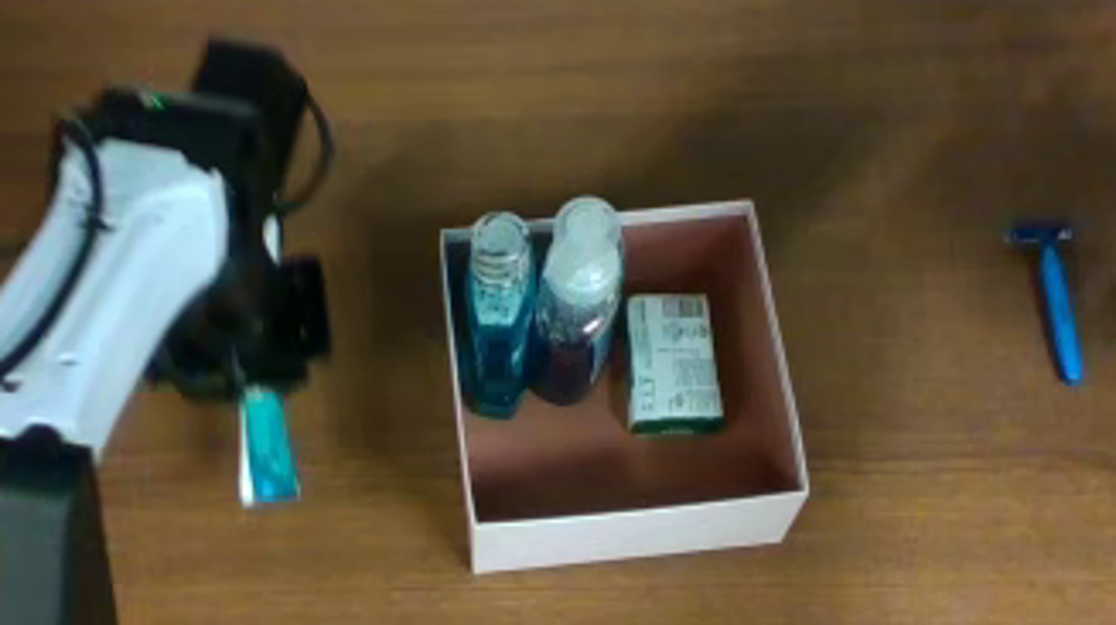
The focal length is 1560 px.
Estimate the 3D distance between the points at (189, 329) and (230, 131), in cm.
16.5
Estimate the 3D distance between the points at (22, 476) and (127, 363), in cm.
10.2
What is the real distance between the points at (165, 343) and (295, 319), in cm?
7.0
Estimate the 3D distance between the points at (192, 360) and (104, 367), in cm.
25.4
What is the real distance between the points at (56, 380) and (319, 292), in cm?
30.7
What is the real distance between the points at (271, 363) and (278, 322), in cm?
2.2
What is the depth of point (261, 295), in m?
0.780
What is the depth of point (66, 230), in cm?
60.0
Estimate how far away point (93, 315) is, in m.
0.568
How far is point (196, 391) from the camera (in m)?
0.832
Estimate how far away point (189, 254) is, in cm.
64.1
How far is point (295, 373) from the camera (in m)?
0.840
